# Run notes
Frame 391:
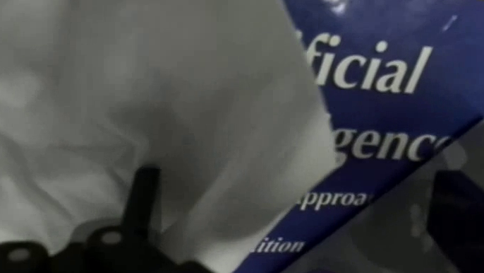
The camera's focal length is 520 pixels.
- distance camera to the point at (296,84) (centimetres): 14.7
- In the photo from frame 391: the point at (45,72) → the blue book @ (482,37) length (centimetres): 13.7
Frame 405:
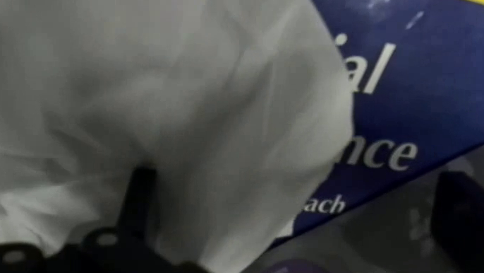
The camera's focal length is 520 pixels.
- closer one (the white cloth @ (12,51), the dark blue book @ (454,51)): white cloth
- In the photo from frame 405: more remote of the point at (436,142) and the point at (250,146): point at (436,142)
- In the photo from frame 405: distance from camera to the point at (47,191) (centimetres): 15.3
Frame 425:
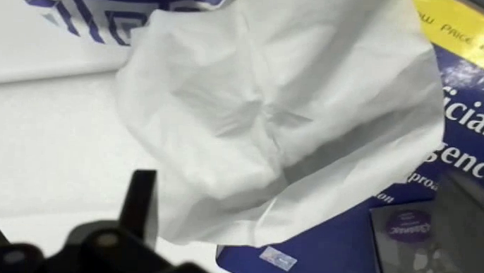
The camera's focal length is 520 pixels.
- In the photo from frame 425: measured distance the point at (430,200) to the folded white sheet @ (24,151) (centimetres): 28.8
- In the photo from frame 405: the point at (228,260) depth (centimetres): 16.2
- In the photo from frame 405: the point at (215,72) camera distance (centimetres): 13.8
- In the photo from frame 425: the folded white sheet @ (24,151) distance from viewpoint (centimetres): 37.8
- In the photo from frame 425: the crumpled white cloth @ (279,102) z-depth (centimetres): 34.1
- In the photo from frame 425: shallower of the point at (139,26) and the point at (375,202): point at (139,26)
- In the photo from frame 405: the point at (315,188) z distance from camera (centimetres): 16.7
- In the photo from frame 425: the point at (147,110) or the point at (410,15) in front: point at (410,15)
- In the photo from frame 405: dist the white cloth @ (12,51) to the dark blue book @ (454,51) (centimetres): 13.0
